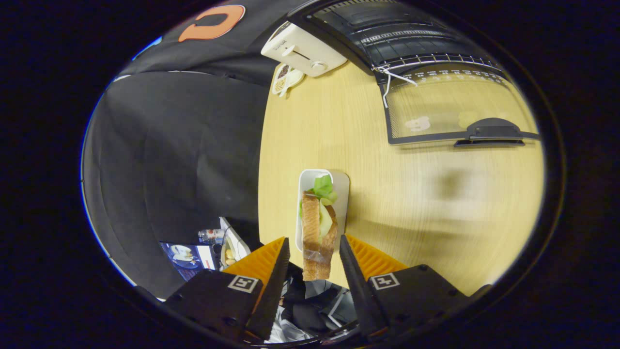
Q: camera to the sandwich located at (317, 233) distance pls
In millimeters, please. No need to be exact.
A: 143 mm.
Q: What's the z-distance of the shallow white tray located at (341, 189) from the camera in millimeters? No need to be exact.
A: 216 mm.
Q: the depth at the small white dish located at (285, 80) in millimeters? No need to be exact.
A: 367 mm.
Q: Could you estimate how far the desk located at (387, 193) is from the camera in millimeters? No need to be exact.
A: 194 mm.
Q: What's the depth of the surface at (284, 195) in this frame in millimeters? No need to be exact.
A: 338 mm.
Q: Depth of the surface at (273, 194) from the viewer in millimeters? No need to be exact.
A: 367 mm.
Q: For my depth test, please say which of the surface at (302, 74) and the surface at (439, 243) is the farther object.
A: The surface at (302, 74).
Q: Tell me how far it is between the sandwich located at (317, 233) and the desk located at (387, 193). In millimeters, please. No need to be exact.
A: 113 mm.
